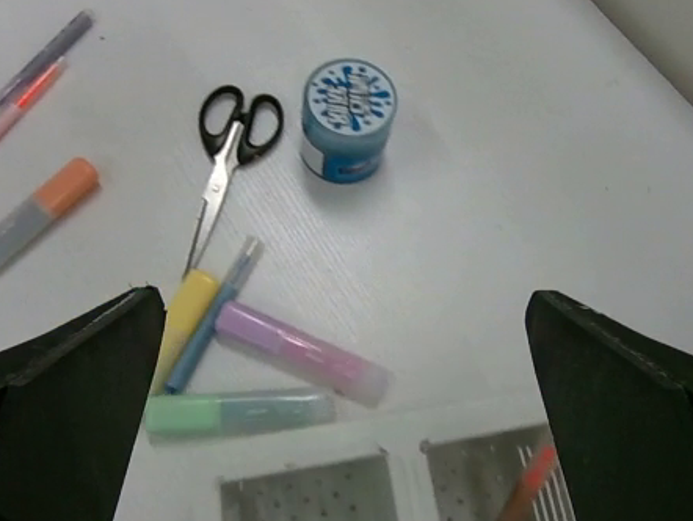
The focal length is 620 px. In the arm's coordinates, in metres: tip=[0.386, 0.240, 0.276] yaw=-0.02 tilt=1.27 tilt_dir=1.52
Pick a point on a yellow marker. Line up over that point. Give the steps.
Yellow marker: at (198, 289)
Where the gripper would land: (303, 417)
Error right in the picture ≈ -0.072 m
Error up in the picture ≈ 0.080 m
Picture right, in the arm's axes = (cos(yaw), sin(yaw)) = (cos(-0.02), sin(-0.02)) = (1.000, -0.020)
Picture up, in the arm's axes = (-sin(yaw), cos(yaw)) = (0.020, 1.000)
Move = error right × picture right + error up × picture up = -0.072 × (1.000, -0.020) + 0.080 × (0.020, 1.000) = (-0.070, 0.081) m
New position = tip + move = (0.386, 0.240) + (-0.070, 0.081) = (0.316, 0.321) m
Distance to move = √((-0.070)² + 0.081²) = 0.107 m
Lined up before the move (within 0.02 m)? 0.107 ≥ 0.02, so no
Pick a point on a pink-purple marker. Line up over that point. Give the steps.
Pink-purple marker: at (309, 358)
Where the gripper would land: (303, 417)
Error right in the picture ≈ 0.002 m
Error up in the picture ≈ 0.037 m
Picture right, in the arm's axes = (cos(yaw), sin(yaw)) = (cos(-0.02), sin(-0.02)) = (1.000, -0.020)
Picture up, in the arm's axes = (-sin(yaw), cos(yaw)) = (0.020, 1.000)
Move = error right × picture right + error up × picture up = 0.002 × (1.000, -0.020) + 0.037 × (0.020, 1.000) = (0.003, 0.037) m
New position = tip + move = (0.386, 0.240) + (0.003, 0.037) = (0.389, 0.277) m
Distance to move = √(0.003² + 0.037²) = 0.037 m
Lined up before the move (within 0.02 m)? 0.037 ≥ 0.02, so no
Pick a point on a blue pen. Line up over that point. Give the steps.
Blue pen: at (181, 375)
Where the gripper would land: (303, 417)
Error right in the picture ≈ -0.080 m
Error up in the picture ≈ 0.025 m
Picture right, in the arm's axes = (cos(yaw), sin(yaw)) = (cos(-0.02), sin(-0.02)) = (1.000, -0.020)
Picture up, in the arm's axes = (-sin(yaw), cos(yaw)) = (0.020, 1.000)
Move = error right × picture right + error up × picture up = -0.080 × (1.000, -0.020) + 0.025 × (0.020, 1.000) = (-0.080, 0.027) m
New position = tip + move = (0.386, 0.240) + (-0.080, 0.027) = (0.306, 0.267) m
Distance to move = √((-0.080)² + 0.027²) = 0.084 m
Lined up before the move (within 0.02 m)? 0.084 ≥ 0.02, so no
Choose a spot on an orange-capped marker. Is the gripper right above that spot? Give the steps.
Orange-capped marker: at (76, 179)
Where the gripper would land: (303, 417)
Error right in the picture ≈ -0.164 m
Error up in the picture ≈ 0.157 m
Picture right, in the arm's axes = (cos(yaw), sin(yaw)) = (cos(-0.02), sin(-0.02)) = (1.000, -0.020)
Picture up, in the arm's axes = (-sin(yaw), cos(yaw)) = (0.020, 1.000)
Move = error right × picture right + error up × picture up = -0.164 × (1.000, -0.020) + 0.157 × (0.020, 1.000) = (-0.161, 0.160) m
New position = tip + move = (0.386, 0.240) + (-0.161, 0.160) = (0.225, 0.400) m
Distance to move = √((-0.161)² + 0.160²) = 0.227 m
Lined up (within 0.02 m)? 0.227 ≥ 0.02, so no
